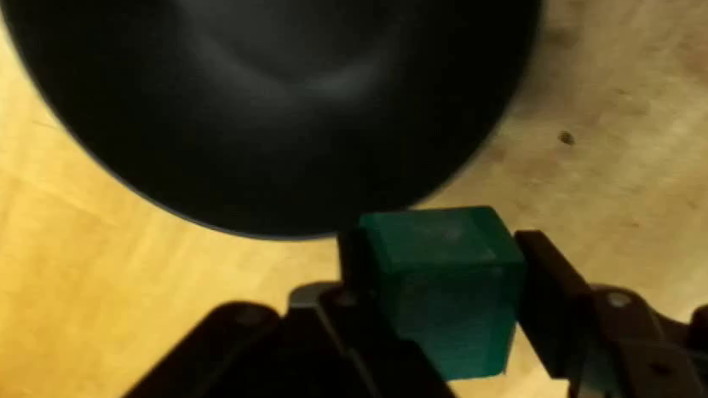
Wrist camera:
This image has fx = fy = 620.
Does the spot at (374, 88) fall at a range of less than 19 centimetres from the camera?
nope
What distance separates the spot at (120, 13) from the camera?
25.8 centimetres
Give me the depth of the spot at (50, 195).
31.4 centimetres
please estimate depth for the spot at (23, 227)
32.3 centimetres
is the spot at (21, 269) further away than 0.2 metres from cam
yep
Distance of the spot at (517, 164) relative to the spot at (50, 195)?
23.0 centimetres
